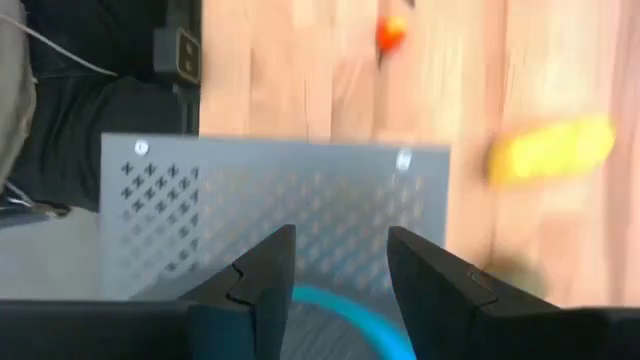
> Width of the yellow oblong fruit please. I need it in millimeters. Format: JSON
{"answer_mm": 48}
